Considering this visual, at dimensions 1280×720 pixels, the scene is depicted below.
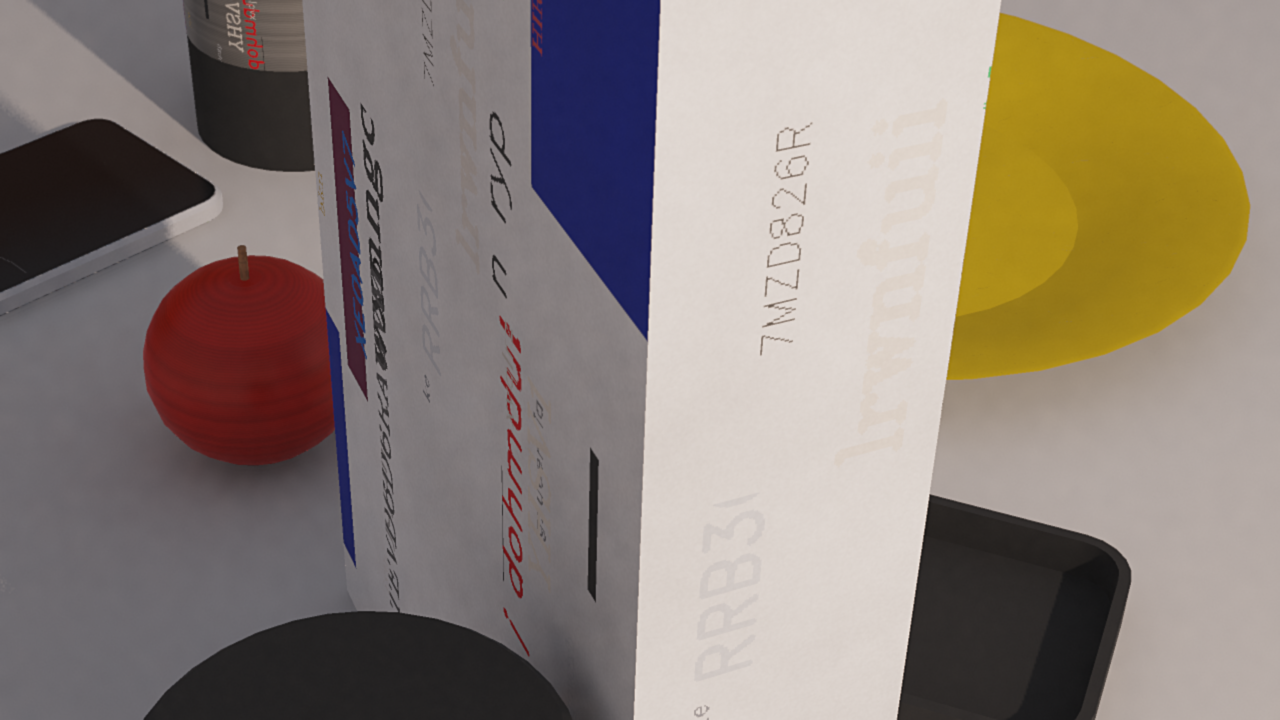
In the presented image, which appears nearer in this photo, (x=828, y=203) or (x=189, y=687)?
(x=828, y=203)

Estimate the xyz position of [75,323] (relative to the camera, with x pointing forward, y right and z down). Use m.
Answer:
(0.647, -0.178, -0.012)

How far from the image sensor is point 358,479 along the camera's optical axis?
505 millimetres

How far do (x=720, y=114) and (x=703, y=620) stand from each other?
95mm

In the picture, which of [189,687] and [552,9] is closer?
[552,9]

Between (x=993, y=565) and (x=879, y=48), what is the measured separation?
0.996 feet

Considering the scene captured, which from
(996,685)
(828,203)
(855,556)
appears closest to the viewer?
(828,203)

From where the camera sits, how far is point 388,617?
0.366 meters

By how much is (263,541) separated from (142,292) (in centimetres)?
13.2

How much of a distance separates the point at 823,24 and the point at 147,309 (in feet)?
1.379

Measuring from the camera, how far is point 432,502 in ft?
1.442

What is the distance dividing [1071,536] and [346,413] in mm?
199

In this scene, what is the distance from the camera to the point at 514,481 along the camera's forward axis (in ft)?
1.237

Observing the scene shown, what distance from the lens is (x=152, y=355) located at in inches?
22.39

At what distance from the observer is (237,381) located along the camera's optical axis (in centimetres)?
55.7

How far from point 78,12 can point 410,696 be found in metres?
0.540

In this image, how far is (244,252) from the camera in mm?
564

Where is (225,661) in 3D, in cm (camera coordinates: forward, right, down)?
(35.6, -7.2, 5.2)

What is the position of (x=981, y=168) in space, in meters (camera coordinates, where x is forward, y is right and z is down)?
(0.733, 0.122, -0.068)

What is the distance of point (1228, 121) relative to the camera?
77.4cm

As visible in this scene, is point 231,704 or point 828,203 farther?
point 231,704

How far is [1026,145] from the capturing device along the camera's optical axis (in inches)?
29.38

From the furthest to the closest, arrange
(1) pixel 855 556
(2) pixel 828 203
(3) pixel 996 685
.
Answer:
(3) pixel 996 685, (1) pixel 855 556, (2) pixel 828 203
